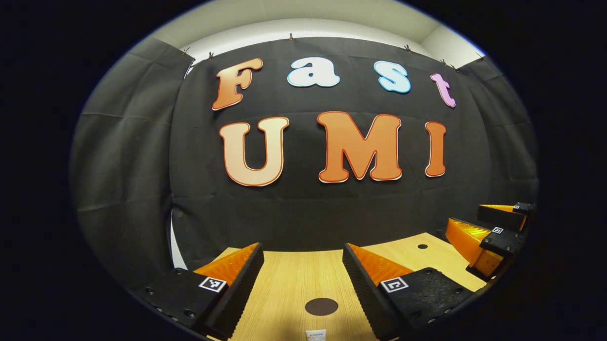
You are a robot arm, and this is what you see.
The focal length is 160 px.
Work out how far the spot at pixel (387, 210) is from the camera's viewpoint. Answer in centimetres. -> 63.5 centimetres
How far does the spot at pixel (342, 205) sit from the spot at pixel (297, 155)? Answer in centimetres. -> 30.8 centimetres
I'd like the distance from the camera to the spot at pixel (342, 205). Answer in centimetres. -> 64.8 centimetres
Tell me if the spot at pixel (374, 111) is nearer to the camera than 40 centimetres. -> no
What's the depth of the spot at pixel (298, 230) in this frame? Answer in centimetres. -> 66.1 centimetres
